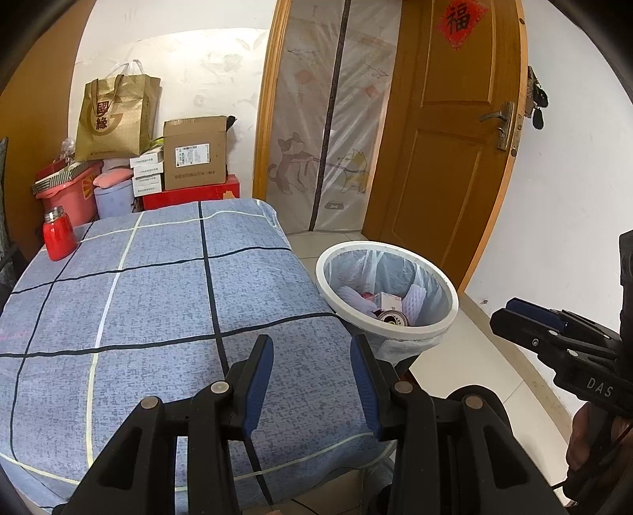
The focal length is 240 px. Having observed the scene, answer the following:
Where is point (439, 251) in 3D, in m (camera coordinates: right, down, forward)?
(0.521, -0.105, 0.909)

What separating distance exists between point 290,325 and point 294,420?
110 mm

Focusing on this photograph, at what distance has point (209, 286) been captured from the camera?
1.011 ft

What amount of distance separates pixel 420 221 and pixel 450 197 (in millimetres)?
241

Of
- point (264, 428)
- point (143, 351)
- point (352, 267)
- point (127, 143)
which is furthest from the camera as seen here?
point (127, 143)

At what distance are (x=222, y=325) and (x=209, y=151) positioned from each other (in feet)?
2.505

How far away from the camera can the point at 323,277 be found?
359 mm

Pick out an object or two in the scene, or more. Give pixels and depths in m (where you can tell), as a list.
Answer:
- white-rimmed bin [400, 327]: 0.287 m
- gold paper bag [115, 115]
- red flask [59, 235]
- blue checked cloth [158, 300]: 0.272 m

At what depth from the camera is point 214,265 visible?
34.6cm

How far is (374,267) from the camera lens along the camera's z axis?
491 mm

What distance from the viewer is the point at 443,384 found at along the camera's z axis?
78.8cm

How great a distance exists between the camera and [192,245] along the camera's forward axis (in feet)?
1.281

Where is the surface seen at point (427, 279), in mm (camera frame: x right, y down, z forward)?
(220, 4, 435)

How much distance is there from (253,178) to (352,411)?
1.061m

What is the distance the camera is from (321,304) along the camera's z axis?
31.5 centimetres

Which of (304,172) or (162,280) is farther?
(304,172)

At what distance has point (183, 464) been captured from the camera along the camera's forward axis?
0.128 metres

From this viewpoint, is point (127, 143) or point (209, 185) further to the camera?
point (209, 185)
